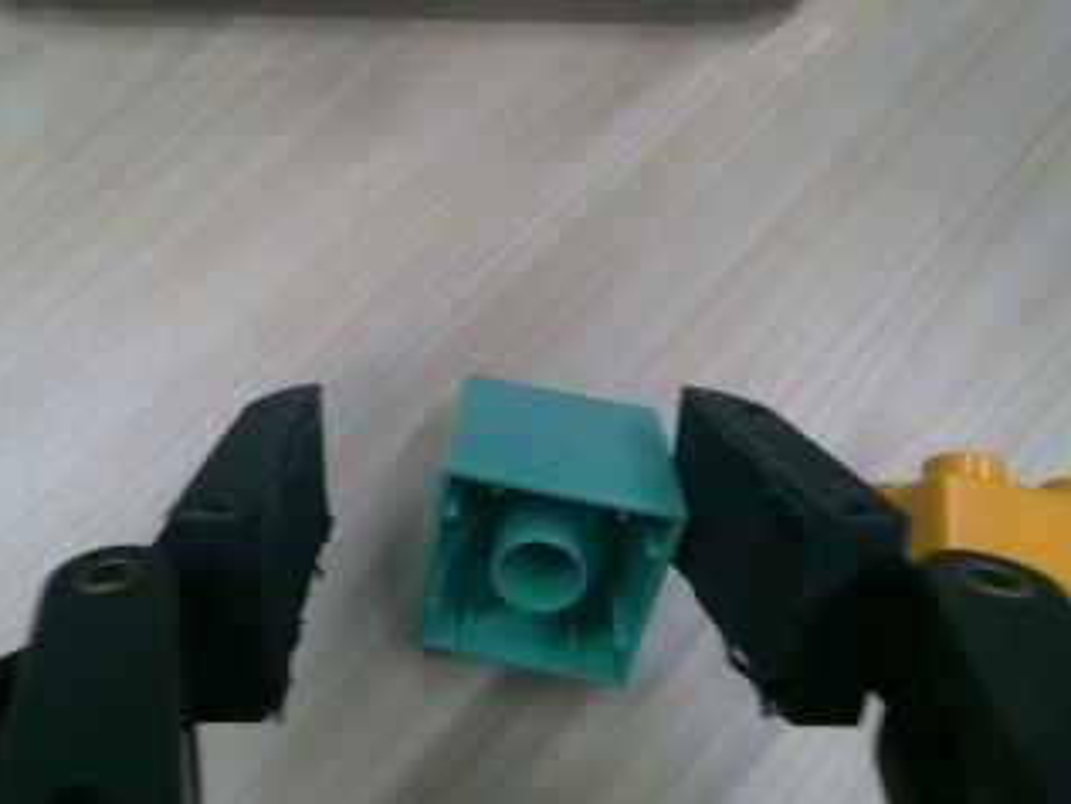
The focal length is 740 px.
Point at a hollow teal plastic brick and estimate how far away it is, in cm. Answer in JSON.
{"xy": [560, 524], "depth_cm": 8.5}
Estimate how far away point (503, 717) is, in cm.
11.2
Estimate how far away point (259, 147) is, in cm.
14.8
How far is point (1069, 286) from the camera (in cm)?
13.8
